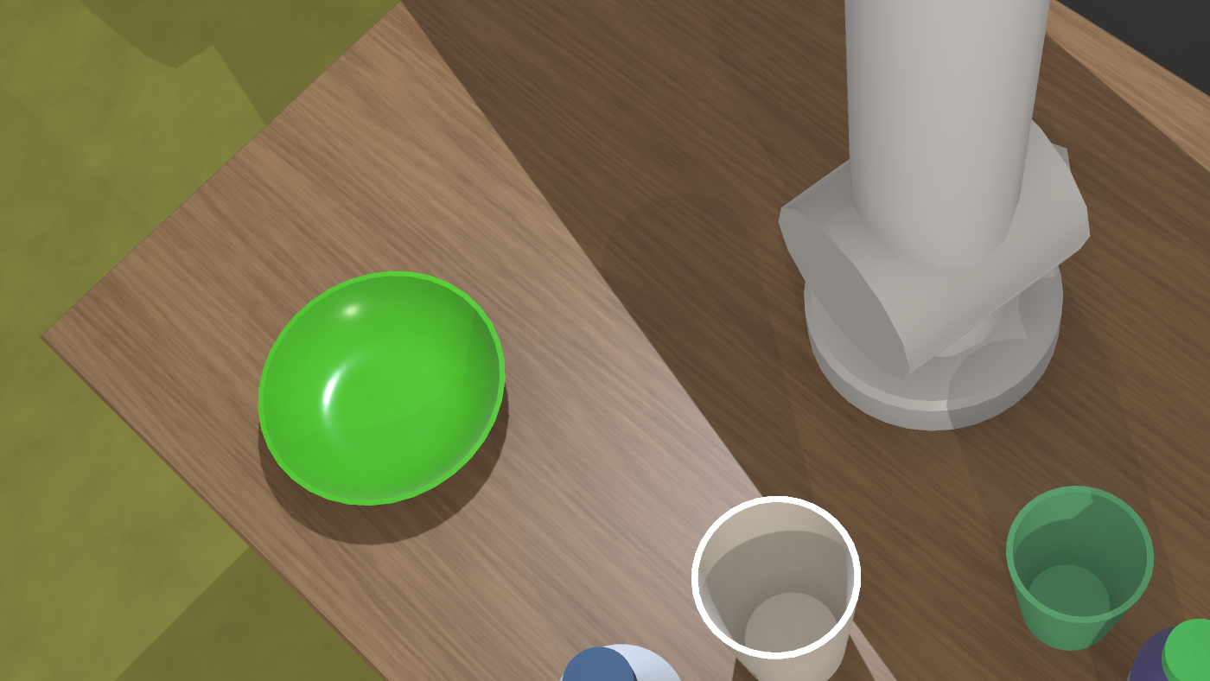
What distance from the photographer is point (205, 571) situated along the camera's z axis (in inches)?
70.06

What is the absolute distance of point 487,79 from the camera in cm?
110.3

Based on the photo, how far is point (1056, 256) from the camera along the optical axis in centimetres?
87.7

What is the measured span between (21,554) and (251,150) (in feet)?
2.84

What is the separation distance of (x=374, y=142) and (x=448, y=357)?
15.8 centimetres

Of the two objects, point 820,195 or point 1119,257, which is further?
point 1119,257

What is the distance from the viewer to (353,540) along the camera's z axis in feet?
3.25

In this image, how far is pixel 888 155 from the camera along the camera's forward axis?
0.77 metres

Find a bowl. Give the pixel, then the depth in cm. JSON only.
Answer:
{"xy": [381, 388], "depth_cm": 102.2}

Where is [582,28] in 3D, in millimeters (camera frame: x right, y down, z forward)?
(-14, -189, 1107)

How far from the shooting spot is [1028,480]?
0.94 meters

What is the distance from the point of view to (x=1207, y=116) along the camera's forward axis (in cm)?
101.3

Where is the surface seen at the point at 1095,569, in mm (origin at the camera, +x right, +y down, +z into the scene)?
(244, 114, 908)

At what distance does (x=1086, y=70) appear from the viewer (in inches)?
40.86

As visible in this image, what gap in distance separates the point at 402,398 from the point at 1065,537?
0.37 meters

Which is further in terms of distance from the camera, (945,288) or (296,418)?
(296,418)

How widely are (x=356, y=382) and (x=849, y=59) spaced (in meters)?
0.40

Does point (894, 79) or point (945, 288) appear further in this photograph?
point (945, 288)
